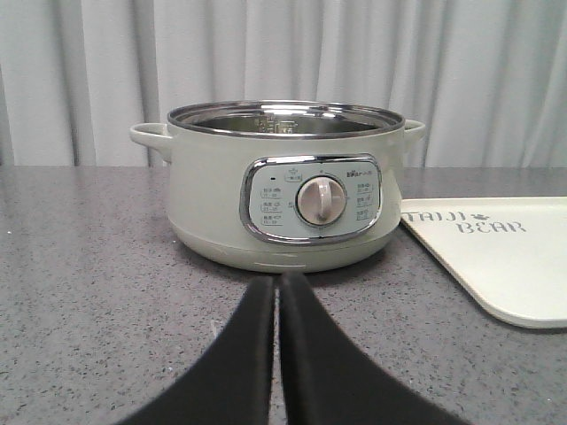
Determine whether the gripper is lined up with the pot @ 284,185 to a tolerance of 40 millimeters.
no
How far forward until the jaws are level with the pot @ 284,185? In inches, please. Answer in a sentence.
In the gripper's forward direction, the gap from the tips to the pot @ 284,185 measures 8.8 inches.
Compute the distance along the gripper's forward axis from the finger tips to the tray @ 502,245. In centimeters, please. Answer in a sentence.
The axial distance from the jaws to the tray @ 502,245 is 31.0 centimeters.
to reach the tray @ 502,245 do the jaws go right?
yes
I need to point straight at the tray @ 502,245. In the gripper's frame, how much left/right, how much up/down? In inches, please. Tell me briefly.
You'd move 9.7 inches to the right and 6.0 inches down.
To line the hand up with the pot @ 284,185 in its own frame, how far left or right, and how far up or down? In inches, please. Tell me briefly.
Move 0.5 inches to the right and 1.9 inches down.
